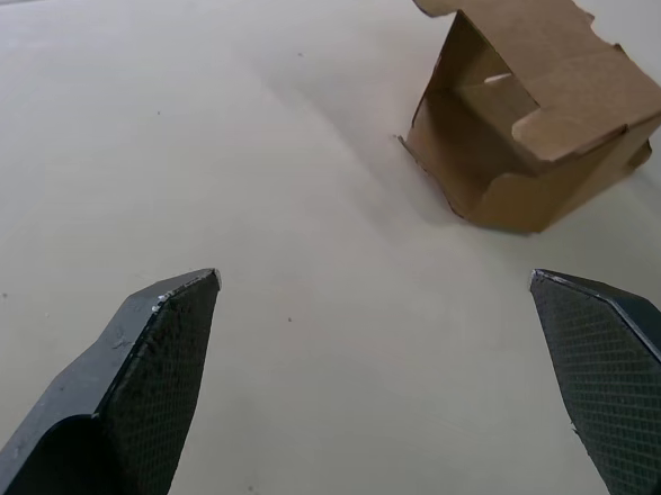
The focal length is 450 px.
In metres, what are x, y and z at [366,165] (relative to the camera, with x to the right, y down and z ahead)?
(0.017, -0.038, 0.208)

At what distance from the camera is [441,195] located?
8.26 inches

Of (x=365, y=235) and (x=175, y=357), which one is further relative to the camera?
(x=365, y=235)

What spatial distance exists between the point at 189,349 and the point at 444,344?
0.352ft

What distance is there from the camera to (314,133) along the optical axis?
212mm

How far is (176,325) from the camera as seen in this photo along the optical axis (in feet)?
0.246

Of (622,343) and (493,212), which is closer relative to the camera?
(622,343)

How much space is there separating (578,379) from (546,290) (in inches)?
0.77

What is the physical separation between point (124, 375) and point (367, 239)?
13.4 cm

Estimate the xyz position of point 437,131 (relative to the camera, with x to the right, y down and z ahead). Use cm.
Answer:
(5.4, -5.9, 22.4)

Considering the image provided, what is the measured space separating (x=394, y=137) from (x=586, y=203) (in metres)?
0.104

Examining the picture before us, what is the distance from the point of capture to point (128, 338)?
6.4cm

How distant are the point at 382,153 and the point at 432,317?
0.284 ft

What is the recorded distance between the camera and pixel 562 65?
0.176 metres

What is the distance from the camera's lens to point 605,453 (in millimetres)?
69

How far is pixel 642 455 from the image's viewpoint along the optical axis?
0.062 m

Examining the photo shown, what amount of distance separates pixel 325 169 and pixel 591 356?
14.4 centimetres

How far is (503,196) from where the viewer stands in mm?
185

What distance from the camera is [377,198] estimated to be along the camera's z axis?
0.651ft

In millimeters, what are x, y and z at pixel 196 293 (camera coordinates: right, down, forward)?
(-25, 9, 84)

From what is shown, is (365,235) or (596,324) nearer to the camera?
(596,324)
